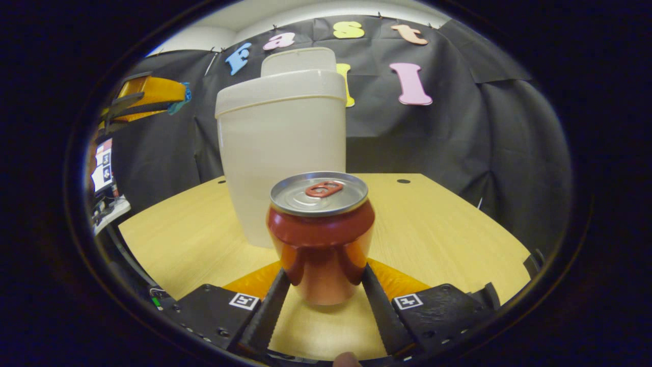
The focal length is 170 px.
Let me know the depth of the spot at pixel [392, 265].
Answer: Around 20.5 cm
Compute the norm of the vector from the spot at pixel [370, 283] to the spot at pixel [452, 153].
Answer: Around 83.1 cm
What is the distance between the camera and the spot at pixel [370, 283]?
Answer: Around 9.7 cm
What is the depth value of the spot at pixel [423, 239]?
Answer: Around 25.3 cm
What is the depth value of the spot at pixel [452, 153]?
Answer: Around 61.0 cm
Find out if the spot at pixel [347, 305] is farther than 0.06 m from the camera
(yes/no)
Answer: Yes
